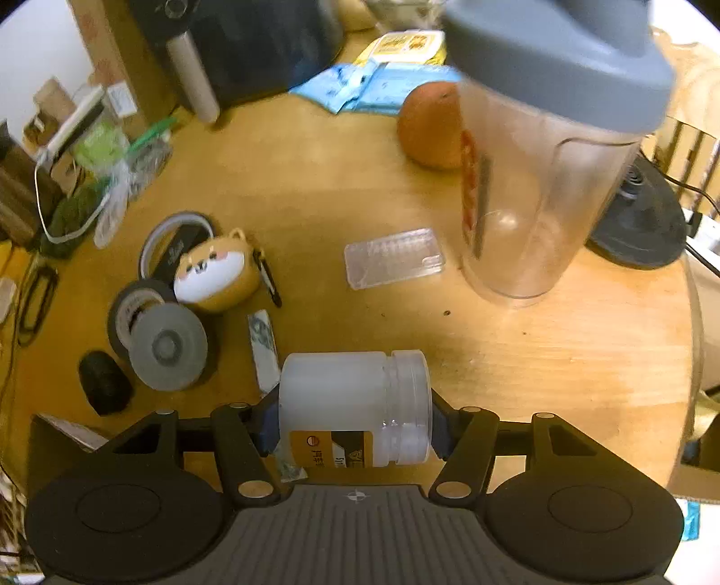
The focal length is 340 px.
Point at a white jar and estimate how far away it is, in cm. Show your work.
Pixel: (361, 409)
Endpoints: (279, 411), (431, 407)
Size in the image = sqrt((431 - 279)^2 + (411 - 407)^2) = 152 px
Physical size: about 5.4 cm
Distance from the camera = focal length * physical size / size in the image = 340 * 5.4 / 152 = 12.1 cm
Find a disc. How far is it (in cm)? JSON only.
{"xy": [168, 348], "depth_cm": 19.4}
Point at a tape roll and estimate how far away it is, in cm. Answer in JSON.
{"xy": [141, 295], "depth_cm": 24.3}
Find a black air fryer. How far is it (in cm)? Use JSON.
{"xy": [226, 51], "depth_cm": 30.7}
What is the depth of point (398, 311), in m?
0.224
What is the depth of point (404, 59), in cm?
30.9
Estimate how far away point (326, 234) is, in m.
0.264
